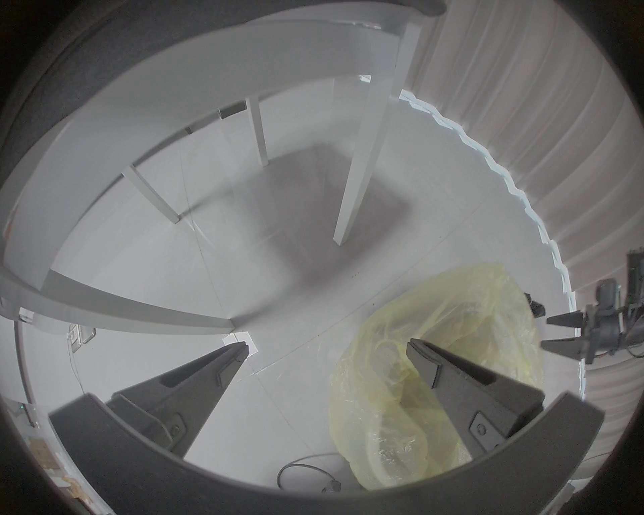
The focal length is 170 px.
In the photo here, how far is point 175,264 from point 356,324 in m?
0.485

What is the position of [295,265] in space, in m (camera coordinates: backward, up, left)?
(-0.402, -0.017, 0.061)

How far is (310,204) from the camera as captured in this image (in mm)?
468

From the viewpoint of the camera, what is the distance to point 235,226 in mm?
430

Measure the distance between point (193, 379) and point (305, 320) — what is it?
323mm

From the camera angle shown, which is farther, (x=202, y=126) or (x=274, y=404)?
(x=202, y=126)

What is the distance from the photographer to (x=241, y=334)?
0.337 meters

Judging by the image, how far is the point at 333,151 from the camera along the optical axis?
1.847 feet

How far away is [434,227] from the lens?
47.2 cm

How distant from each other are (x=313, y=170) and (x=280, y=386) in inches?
23.20

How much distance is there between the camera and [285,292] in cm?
37.8

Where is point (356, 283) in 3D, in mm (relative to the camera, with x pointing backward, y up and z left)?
(-396, -58, -80)

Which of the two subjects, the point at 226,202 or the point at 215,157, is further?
the point at 215,157

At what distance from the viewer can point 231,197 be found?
465mm

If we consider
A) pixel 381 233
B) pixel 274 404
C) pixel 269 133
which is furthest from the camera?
pixel 269 133

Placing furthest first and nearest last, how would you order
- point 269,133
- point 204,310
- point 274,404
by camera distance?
point 269,133, point 204,310, point 274,404

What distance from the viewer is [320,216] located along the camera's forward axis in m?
0.455

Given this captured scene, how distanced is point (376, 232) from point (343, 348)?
0.298 m

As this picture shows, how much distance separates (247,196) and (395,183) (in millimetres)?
471

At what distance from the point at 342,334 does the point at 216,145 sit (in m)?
0.812

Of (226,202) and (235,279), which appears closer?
(235,279)

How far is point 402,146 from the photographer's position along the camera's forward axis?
0.621 meters

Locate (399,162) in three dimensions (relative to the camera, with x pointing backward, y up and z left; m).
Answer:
(-0.572, 0.361, -0.294)
